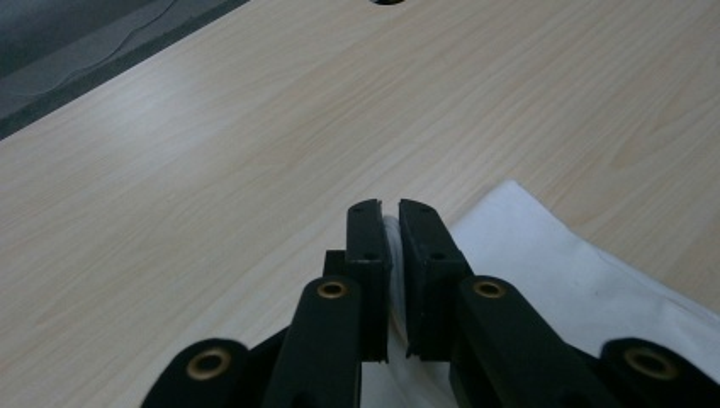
[request] Which of the spot at pixel (107, 92) or the cloth at (542, 272) is the shorter distance from the camera? Tell me briefly.
[reply] Going with the cloth at (542, 272).
[request] Tell me whether the spot at pixel (491, 85) is closer to the camera than the spot at pixel (532, 362).
[reply] No.
[request] Checking: how far is the spot at pixel (247, 164) from my camera right now? Tell me briefly.
[reply] Roughly 27.9 centimetres.
